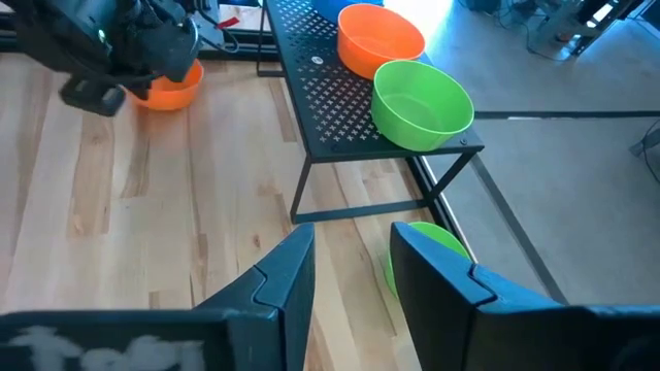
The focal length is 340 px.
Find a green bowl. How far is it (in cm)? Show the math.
Pixel: (423, 108)
Opposite edges: (371, 106), (472, 106)
Size in pixels = 472 - 371 = 101 px
Real size: about 11.5 cm
Distance = focal length * real size / size in pixels = 340 * 11.5 / 101 = 38.7 cm
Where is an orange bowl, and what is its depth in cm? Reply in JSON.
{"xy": [382, 39], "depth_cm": 46.7}
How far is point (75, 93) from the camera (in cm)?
34.4
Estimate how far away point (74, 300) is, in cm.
35.1
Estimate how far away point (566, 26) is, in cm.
293.5
